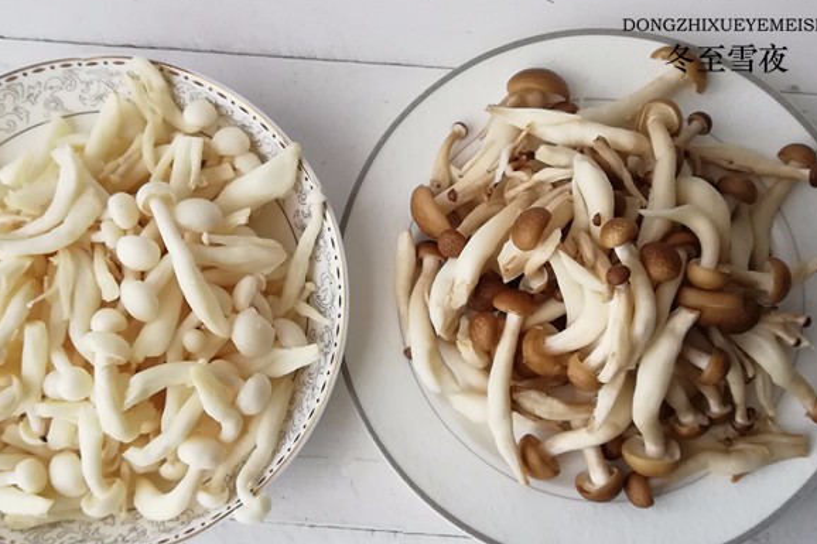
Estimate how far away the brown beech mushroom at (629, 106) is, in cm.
35.2
